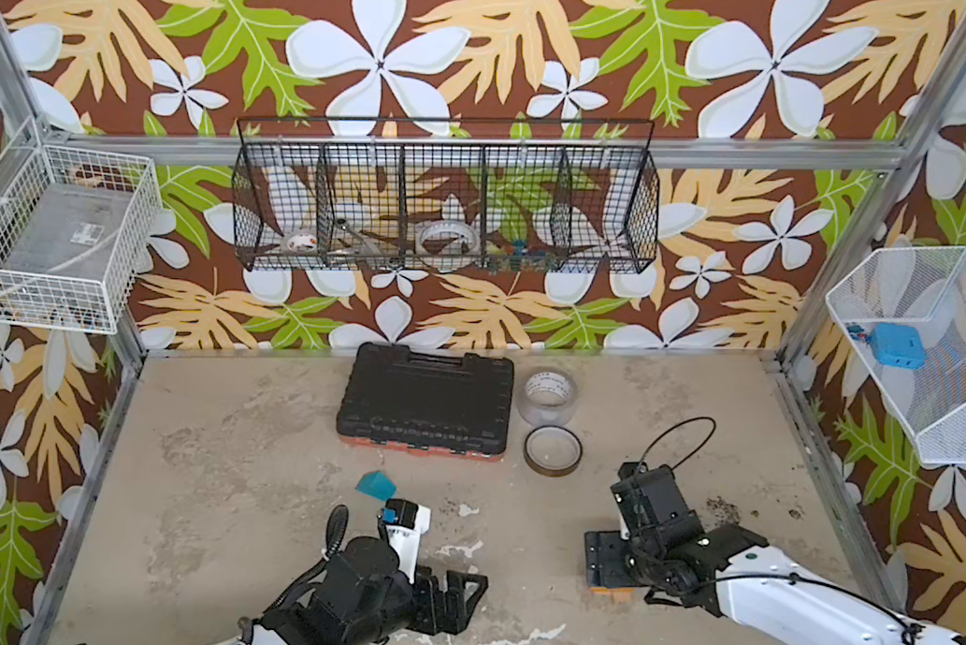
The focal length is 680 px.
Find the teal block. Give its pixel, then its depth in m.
(374, 484), 1.031 m
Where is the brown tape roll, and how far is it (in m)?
(551, 450), 1.093 m
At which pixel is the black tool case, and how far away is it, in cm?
(453, 406), 108.7 cm
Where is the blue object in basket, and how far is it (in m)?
(896, 344), 0.873 m
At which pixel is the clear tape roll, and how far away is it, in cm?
(548, 396), 116.4 cm
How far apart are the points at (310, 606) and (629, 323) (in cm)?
79.4
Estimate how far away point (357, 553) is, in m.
0.670
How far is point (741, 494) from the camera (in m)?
1.047
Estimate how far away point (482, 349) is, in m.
1.276
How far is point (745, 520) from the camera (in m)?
1.021
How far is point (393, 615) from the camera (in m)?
0.727
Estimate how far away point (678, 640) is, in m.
0.909
